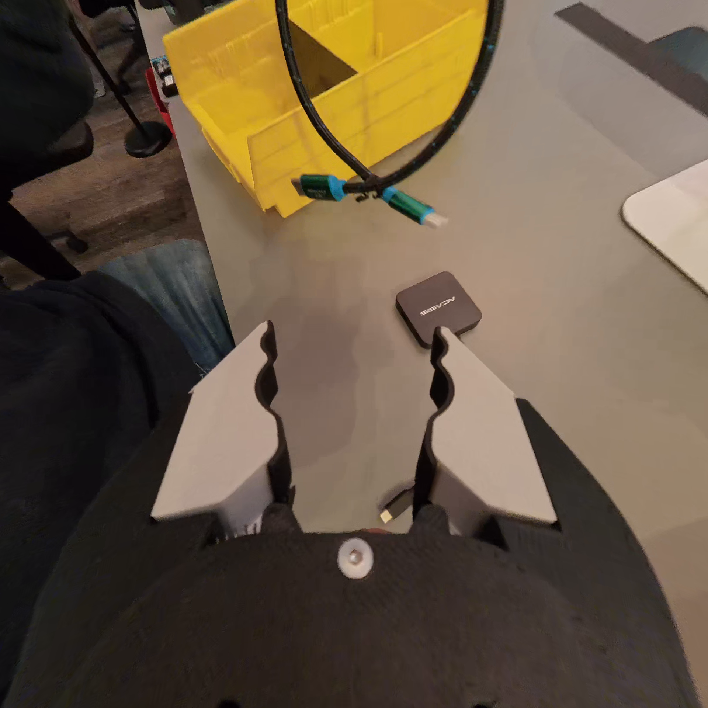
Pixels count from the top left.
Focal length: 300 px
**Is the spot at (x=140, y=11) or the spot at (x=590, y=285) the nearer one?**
The spot at (x=590, y=285).

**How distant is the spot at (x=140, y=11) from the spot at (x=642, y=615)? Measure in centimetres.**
104.3 cm.

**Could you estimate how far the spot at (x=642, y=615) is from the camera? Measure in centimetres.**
4.7 cm.

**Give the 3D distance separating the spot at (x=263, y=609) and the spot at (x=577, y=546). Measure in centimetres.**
5.6 cm.

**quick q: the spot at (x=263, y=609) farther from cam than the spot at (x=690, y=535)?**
No.

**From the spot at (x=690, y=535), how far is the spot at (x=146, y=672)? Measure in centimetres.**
31.7 cm.

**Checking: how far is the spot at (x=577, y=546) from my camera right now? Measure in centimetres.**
5.5 cm.

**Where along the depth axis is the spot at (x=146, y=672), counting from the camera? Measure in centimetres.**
3.8 cm.

